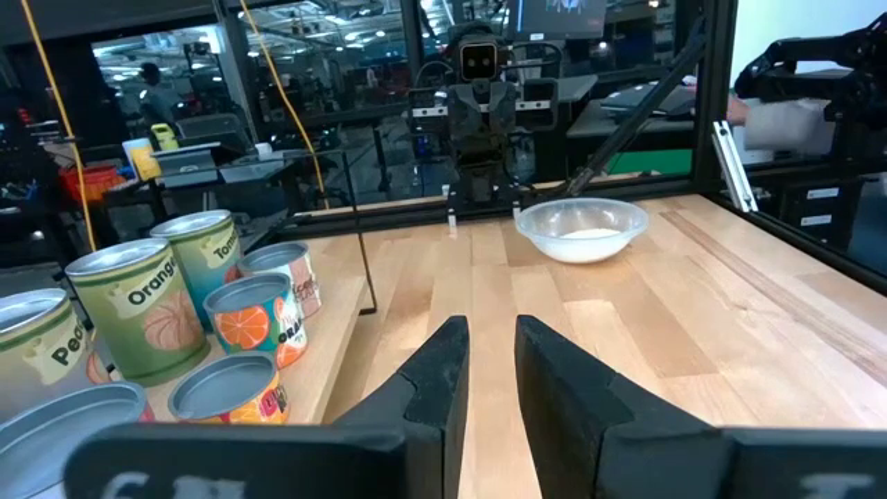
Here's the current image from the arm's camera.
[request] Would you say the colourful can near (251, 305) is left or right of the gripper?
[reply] Left
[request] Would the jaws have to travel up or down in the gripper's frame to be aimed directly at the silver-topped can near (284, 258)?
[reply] Down
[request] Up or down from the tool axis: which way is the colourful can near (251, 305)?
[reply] Down
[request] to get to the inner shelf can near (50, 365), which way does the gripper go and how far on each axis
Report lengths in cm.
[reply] Left: 23.6 centimeters, down: 9.0 centimeters, forward: 11.8 centimeters
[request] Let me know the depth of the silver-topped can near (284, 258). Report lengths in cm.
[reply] About 41.2 centimeters
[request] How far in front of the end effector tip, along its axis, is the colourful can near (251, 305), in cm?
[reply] About 18.7 centimeters
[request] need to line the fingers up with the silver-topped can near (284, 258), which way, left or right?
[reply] Left
